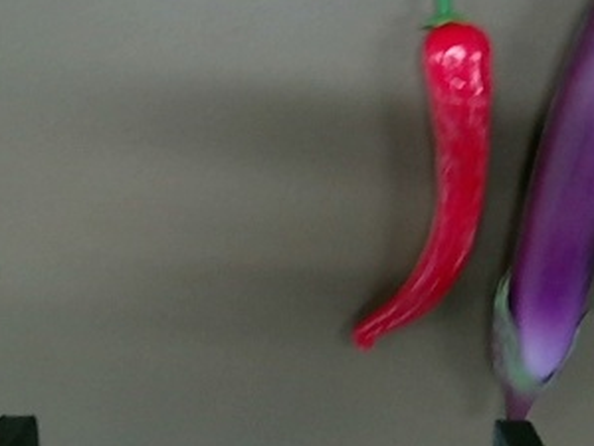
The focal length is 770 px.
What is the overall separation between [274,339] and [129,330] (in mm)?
70

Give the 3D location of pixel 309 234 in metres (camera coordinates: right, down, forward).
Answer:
(0.006, 0.005, 0.365)

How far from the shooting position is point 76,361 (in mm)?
384

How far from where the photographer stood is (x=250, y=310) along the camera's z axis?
0.38 metres

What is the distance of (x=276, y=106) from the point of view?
34.4 centimetres

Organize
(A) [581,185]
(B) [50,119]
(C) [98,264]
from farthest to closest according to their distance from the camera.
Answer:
(C) [98,264]
(B) [50,119]
(A) [581,185]

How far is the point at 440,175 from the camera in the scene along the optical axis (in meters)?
0.34

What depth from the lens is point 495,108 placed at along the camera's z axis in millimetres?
346

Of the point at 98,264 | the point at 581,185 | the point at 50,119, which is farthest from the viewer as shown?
the point at 98,264

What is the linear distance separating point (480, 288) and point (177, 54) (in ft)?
0.60

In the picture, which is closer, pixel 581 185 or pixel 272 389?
pixel 581 185

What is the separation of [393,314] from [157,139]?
5.40 inches

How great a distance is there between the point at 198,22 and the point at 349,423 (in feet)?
0.69

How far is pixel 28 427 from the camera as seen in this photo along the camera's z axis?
155 mm

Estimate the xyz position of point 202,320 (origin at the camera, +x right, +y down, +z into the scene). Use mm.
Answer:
(-45, 46, 378)

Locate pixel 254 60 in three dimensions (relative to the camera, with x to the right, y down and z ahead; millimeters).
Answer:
(-19, -72, 337)

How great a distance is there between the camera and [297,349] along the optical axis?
1.259ft

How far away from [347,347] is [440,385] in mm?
52

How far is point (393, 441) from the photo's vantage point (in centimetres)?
40.1

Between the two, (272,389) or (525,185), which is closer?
(525,185)

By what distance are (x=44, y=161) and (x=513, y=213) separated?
0.721ft

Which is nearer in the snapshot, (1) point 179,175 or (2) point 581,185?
(2) point 581,185

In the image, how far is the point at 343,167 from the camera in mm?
354
